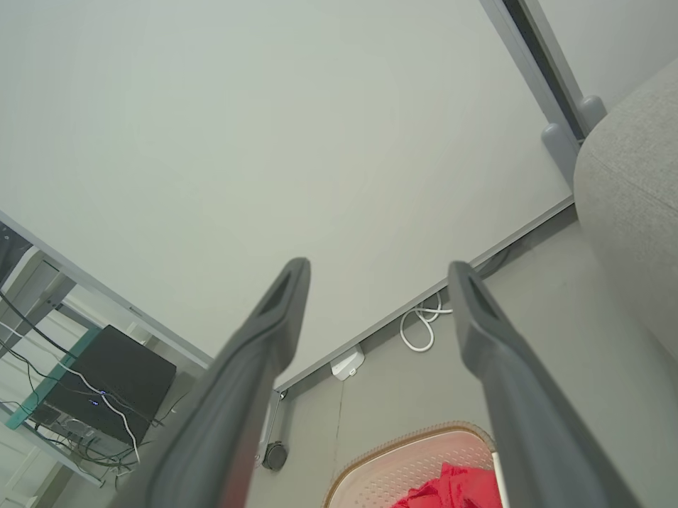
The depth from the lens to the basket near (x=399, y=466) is 20.4 inches.
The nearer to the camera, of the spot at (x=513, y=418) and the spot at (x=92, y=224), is the spot at (x=513, y=418).
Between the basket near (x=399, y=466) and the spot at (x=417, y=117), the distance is 23.0 inches.
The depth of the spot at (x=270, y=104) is 24.6 inches.
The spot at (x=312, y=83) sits 23.7 inches from the camera.
